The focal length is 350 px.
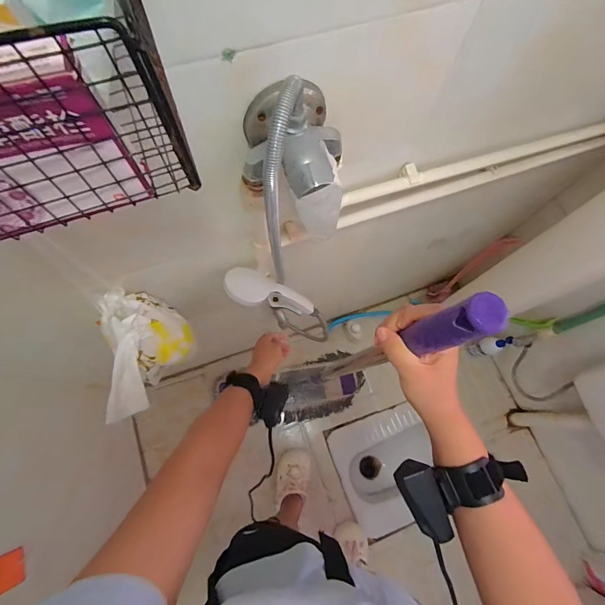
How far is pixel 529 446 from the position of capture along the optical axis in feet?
4.44

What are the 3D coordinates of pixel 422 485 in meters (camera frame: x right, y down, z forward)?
(0.114, 0.174, 0.330)

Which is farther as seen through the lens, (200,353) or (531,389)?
(531,389)

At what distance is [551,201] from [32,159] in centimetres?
119.6

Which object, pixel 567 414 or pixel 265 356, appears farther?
pixel 567 414

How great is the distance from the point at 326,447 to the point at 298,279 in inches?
29.85

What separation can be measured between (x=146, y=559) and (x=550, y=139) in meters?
0.81

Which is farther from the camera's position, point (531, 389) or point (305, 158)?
point (531, 389)

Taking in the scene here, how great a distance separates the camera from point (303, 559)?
47.6 cm

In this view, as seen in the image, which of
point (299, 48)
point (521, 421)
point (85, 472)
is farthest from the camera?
point (521, 421)

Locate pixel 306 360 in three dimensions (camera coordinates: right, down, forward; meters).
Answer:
(0.017, 0.232, 1.389)

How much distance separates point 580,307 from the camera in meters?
0.99

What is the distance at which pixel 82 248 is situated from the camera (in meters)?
0.52

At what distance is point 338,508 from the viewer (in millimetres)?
1318

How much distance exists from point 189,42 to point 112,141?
173 millimetres

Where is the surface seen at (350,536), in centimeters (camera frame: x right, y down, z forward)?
(17.2, 84.7, 125.9)

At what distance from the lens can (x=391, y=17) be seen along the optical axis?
1.055 feet

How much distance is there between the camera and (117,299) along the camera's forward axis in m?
0.53

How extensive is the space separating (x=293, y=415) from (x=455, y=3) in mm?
1292

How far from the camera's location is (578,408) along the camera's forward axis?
1.19 metres

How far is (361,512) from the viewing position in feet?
4.23

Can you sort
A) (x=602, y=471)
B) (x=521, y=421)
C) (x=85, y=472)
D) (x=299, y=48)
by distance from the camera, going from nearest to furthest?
(x=299, y=48), (x=85, y=472), (x=602, y=471), (x=521, y=421)

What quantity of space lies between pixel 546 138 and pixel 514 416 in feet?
3.96
